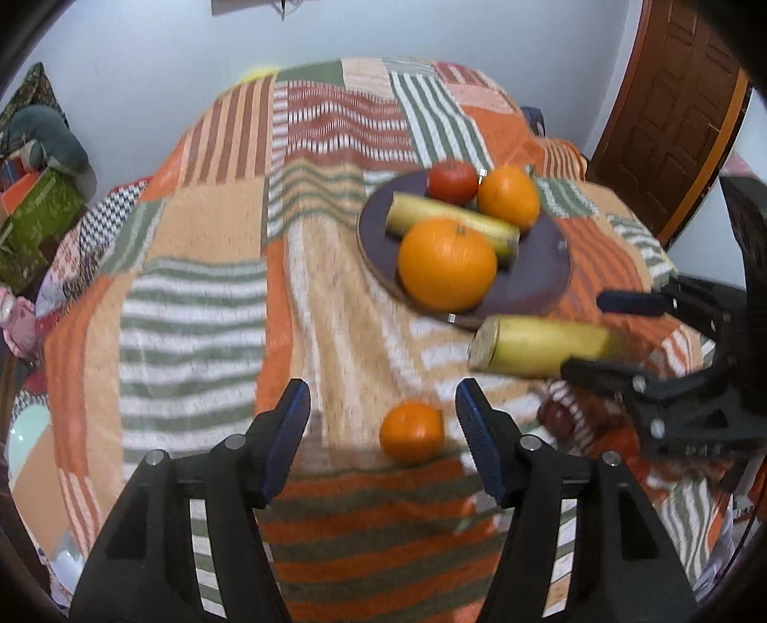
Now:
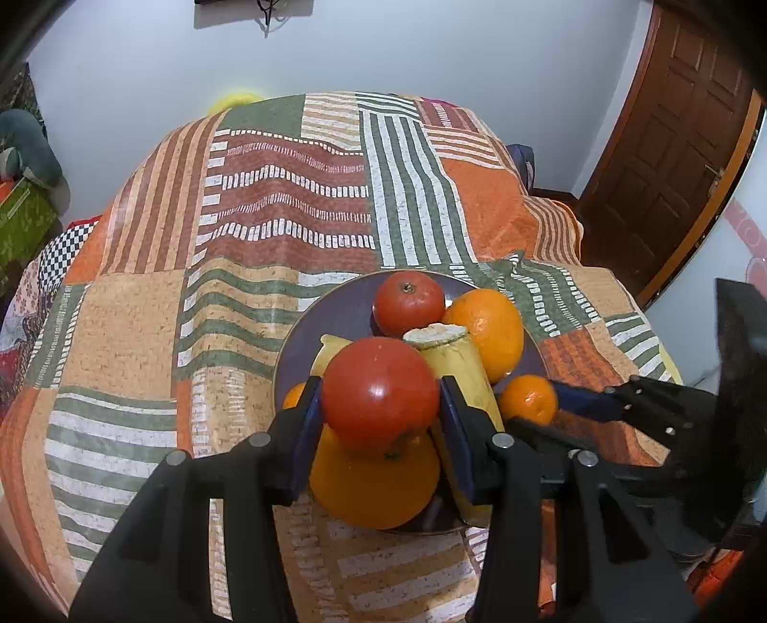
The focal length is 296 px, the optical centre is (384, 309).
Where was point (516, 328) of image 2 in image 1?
[531, 189]
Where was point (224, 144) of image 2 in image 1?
[285, 92]
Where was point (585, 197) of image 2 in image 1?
[597, 157]
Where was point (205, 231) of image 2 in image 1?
[279, 150]
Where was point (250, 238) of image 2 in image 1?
[320, 151]
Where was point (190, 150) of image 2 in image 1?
[254, 98]
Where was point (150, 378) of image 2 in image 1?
[239, 247]
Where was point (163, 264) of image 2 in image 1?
[243, 175]
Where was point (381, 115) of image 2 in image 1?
[407, 74]
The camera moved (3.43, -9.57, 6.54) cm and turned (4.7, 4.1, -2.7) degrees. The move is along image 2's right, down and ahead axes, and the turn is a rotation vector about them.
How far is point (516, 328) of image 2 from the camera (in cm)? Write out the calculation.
In image 1: (531, 189)
Lens distortion: too large to triangulate
Depth ≈ 17.9 cm
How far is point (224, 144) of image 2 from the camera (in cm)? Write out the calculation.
In image 1: (285, 92)
Lens distortion: too large to triangulate
Depth ≈ 26.4 cm
